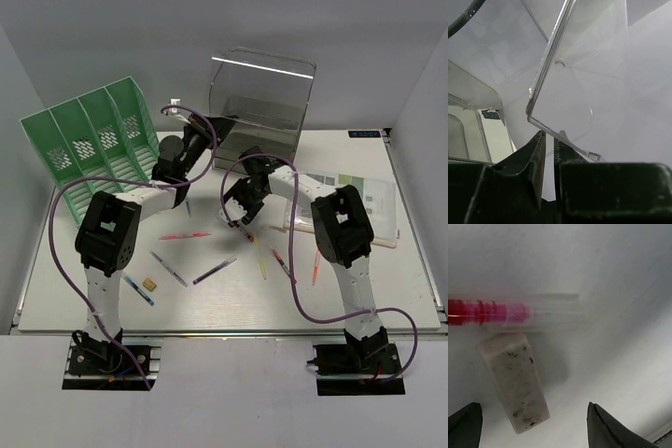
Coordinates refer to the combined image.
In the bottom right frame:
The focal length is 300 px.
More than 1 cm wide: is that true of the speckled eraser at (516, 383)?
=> Yes.
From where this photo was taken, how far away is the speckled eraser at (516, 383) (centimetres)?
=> 13.8 cm.
